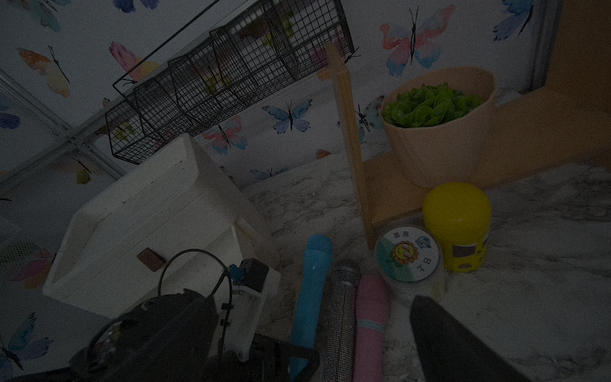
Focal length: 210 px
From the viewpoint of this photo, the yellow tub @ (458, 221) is 256 millimeters away.
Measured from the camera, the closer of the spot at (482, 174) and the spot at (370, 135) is the spot at (482, 174).
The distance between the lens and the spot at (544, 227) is 308 millimeters.
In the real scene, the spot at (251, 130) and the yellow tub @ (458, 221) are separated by 578 millimeters, point to point.
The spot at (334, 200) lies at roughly 537 millimeters from the camera.
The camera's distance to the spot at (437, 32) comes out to 470 millimeters.
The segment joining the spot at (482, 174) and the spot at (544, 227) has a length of 108 millimeters.
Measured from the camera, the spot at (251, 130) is 664 millimeters away.
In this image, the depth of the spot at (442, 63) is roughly 505 millimeters.
